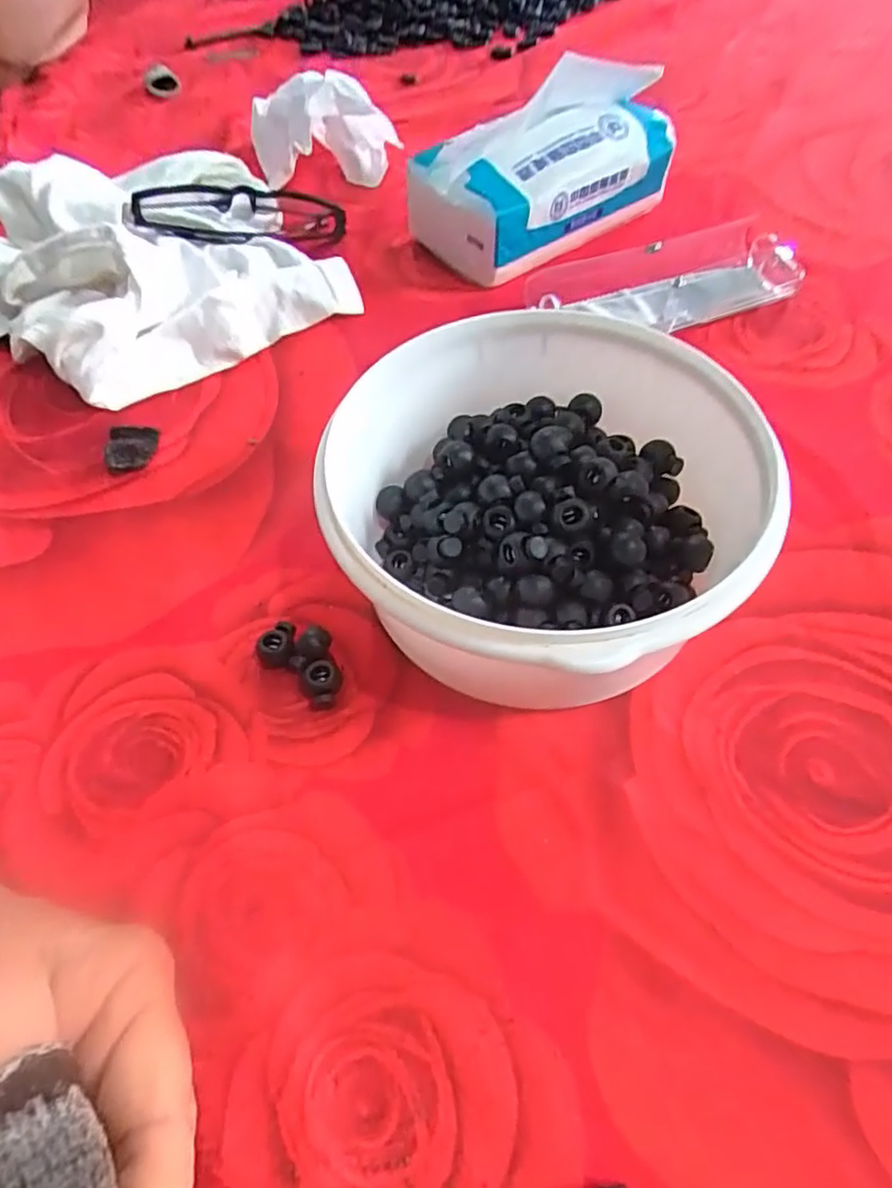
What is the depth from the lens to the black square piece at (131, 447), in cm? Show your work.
Edges: (104, 448), (158, 448)
Physical size across the line of sight ≈ 2.8 cm
Size in the image = 158 − 104 = 54 px
Focal length ≈ 640 px
Distance from the camera = focal length × physical size / size in the image = 640 × 2.8 / 54 = 33.2 cm
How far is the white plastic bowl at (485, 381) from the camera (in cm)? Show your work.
Edges: (314, 509), (790, 509)
Physical size across the line of sight ≈ 19.3 cm
Size in the image = 790 − 314 = 476 px
Distance from the camera = focal length × physical size / size in the image = 640 × 19.3 / 476 = 25.9 cm
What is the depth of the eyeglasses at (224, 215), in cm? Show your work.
Edges: (127, 212), (346, 217)
Physical size across the line of sight ≈ 14.2 cm
Size in the image = √((346 − 127)² + (217 − 212)²) = 219 px
Distance from the camera = focal length × physical size / size in the image = 640 × 14.2 / 219 = 41.5 cm
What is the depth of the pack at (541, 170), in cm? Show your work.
Edges: (413, 236), (661, 110)
Physical size across the line of sight ≈ 18.0 cm
Size in the image = √((661 − 413)² + (236 − 110)²) = 278 px
Distance from the camera = focal length × physical size / size in the image = 640 × 18.0 / 278 = 41.4 cm
